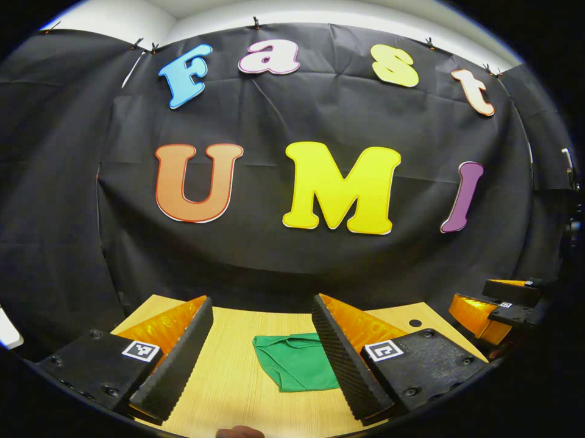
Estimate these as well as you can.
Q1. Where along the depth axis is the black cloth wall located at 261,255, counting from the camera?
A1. 55.5 cm

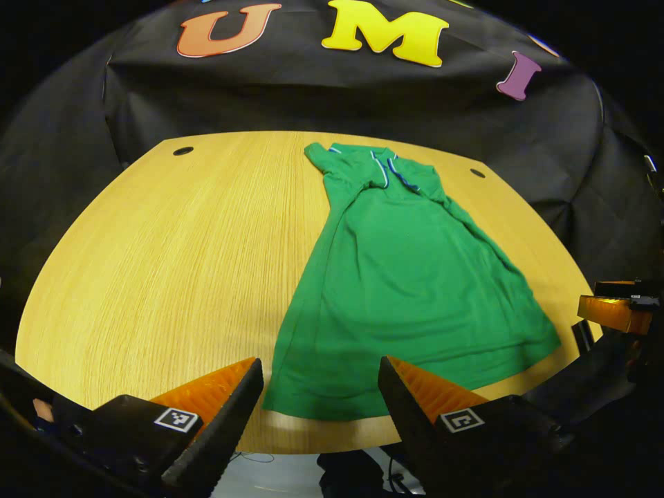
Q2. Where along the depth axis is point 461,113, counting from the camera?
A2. 47.0 cm

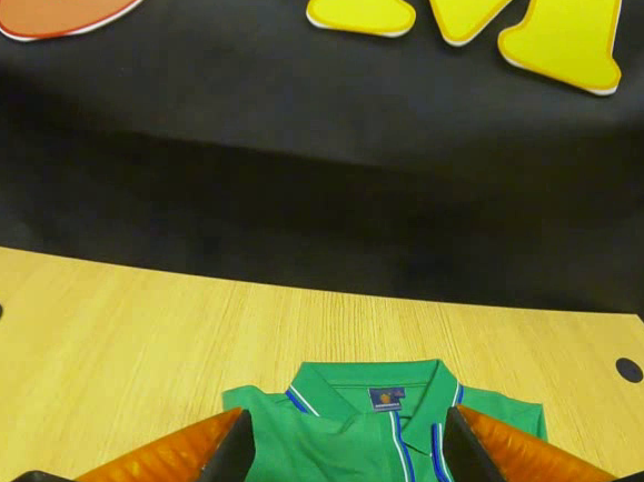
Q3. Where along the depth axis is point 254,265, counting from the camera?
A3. 38.5 cm

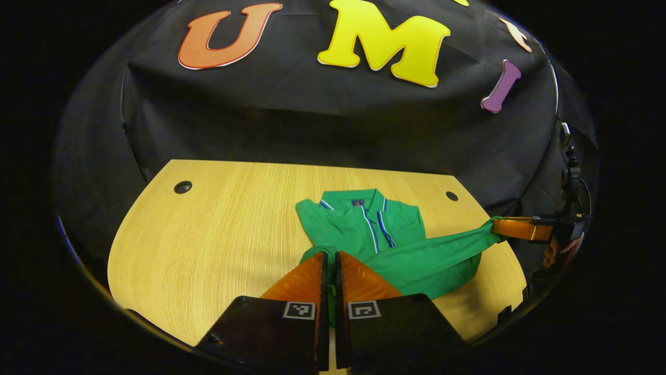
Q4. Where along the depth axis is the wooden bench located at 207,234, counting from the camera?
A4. 23.5 cm

